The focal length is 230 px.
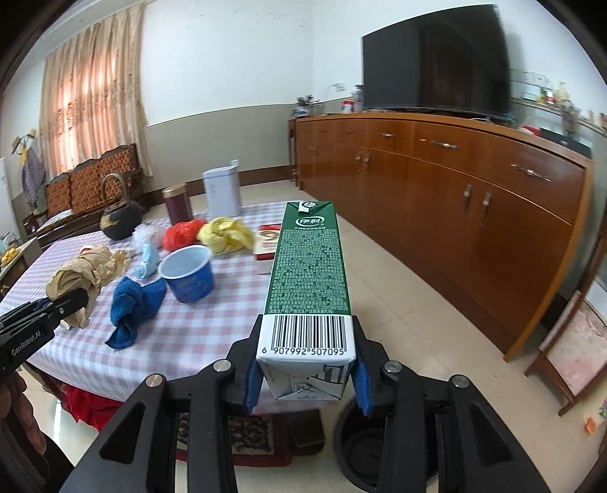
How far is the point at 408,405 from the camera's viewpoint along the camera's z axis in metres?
0.054

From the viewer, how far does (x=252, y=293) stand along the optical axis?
1.022ft

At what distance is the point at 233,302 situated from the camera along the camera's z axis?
297 mm

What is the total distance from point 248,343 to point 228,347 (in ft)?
0.555

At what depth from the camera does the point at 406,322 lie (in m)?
0.827

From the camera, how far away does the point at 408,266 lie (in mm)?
1127

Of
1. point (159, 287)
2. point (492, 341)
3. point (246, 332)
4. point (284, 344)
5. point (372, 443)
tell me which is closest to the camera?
point (284, 344)

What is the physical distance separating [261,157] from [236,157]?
0.995 feet

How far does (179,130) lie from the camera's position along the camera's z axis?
2047 mm

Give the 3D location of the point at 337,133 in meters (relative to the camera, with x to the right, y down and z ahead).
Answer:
(0.218, -0.885, 1.430)

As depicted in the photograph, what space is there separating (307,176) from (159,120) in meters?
1.871

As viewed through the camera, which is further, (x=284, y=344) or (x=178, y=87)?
(x=178, y=87)

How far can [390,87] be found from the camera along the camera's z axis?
1126mm

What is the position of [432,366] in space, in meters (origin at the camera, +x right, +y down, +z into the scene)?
(0.426, 0.355, 0.642)

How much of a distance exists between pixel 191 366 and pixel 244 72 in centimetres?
290.0

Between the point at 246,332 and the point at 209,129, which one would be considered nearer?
the point at 246,332

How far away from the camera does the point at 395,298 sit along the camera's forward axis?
94.9cm

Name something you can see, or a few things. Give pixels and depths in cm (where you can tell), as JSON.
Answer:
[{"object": "black bucket", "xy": [364, 451]}, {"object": "green milk carton", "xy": [307, 281], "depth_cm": 10.7}, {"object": "blue cloth", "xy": [133, 303], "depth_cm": 23.8}, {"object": "checked table", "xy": [197, 341], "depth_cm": 23.7}]
